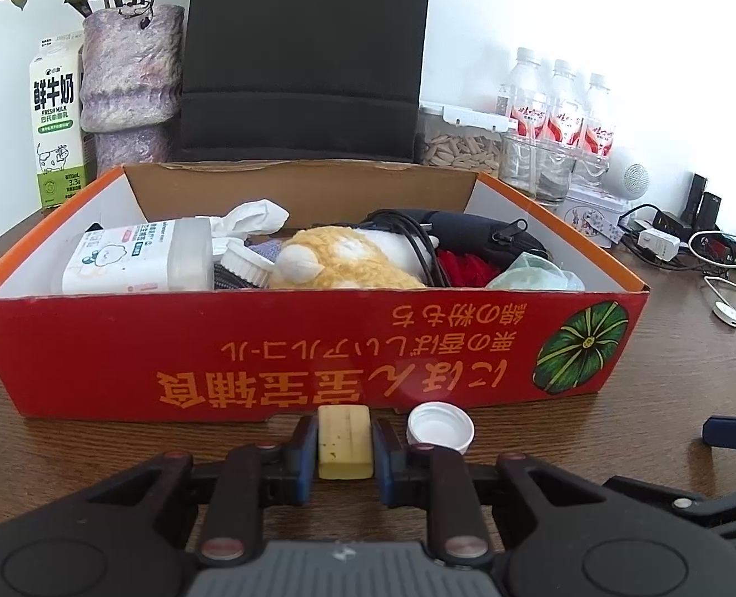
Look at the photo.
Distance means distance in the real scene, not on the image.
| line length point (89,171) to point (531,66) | 59.5 centimeters |
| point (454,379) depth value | 18.4 centimeters |
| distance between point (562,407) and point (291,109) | 38.0 centimeters |
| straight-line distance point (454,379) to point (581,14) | 60.3 centimeters |
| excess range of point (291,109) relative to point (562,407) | 20.0 centimeters |
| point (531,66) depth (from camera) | 45.6 centimeters |
